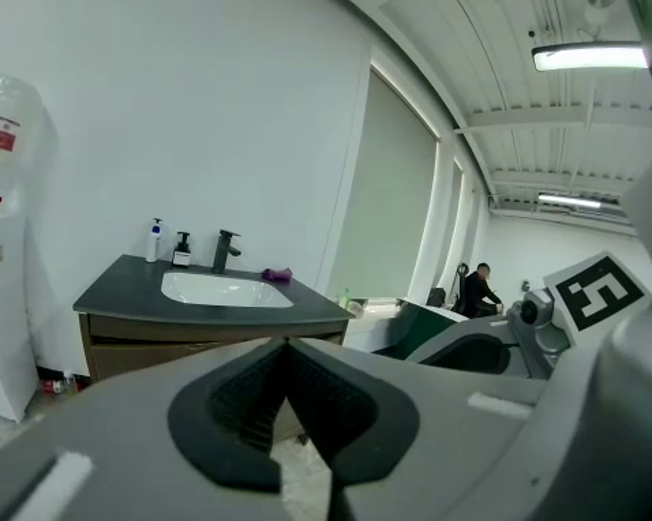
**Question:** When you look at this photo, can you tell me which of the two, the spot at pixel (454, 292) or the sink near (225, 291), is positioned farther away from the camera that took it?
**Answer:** the spot at pixel (454, 292)

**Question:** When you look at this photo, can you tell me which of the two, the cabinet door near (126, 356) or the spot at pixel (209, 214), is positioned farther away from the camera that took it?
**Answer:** the spot at pixel (209, 214)

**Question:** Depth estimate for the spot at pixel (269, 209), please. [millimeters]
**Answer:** About 919 mm.

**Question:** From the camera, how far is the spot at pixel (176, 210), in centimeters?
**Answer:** About 65.2 cm from the camera.

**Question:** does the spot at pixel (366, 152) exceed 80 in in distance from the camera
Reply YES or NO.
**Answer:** NO.

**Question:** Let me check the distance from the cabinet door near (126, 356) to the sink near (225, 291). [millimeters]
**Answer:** Roughly 453 mm.

